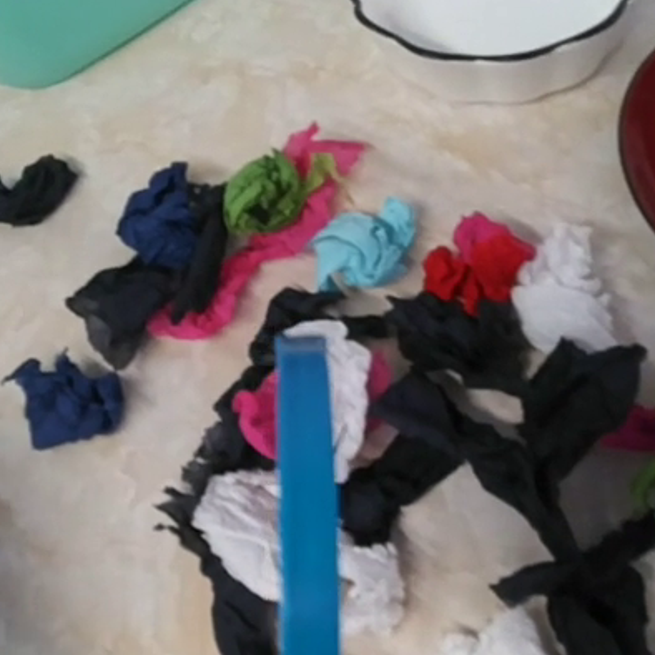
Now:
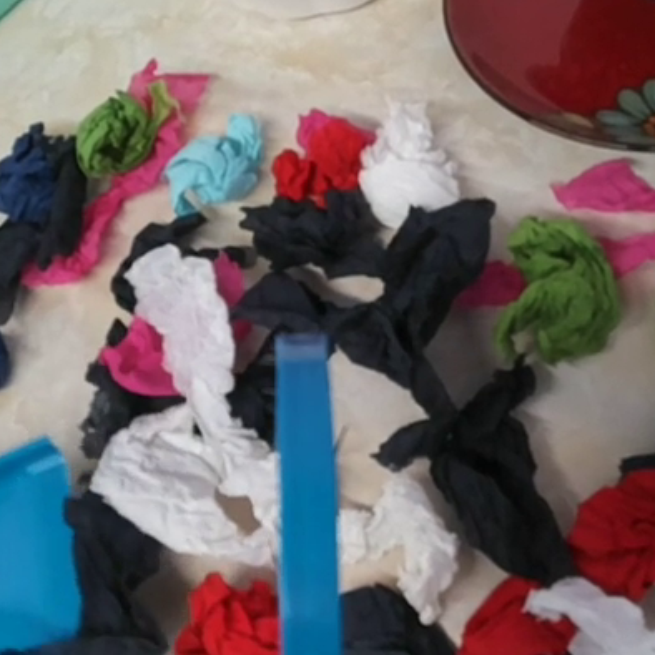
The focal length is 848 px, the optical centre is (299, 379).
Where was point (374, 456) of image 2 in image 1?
[492, 587]
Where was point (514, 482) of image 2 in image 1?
[629, 637]
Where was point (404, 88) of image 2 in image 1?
[565, 201]
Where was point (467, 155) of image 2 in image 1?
[620, 285]
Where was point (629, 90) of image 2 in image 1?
out of view
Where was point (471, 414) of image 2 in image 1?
[594, 560]
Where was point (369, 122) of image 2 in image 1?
[528, 233]
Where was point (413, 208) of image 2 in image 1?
[564, 339]
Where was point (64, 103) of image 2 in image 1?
[206, 140]
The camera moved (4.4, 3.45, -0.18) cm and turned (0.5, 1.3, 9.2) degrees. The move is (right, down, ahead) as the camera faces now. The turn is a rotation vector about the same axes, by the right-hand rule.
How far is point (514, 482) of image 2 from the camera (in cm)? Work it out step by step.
Match in image 1: (629, 637)
Lens distortion: too large to triangulate
Depth by eye ≈ 25.7 cm
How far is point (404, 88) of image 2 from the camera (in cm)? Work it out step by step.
Match in image 1: (565, 201)
Lens distortion: too large to triangulate
Depth by eye ≈ 33.9 cm
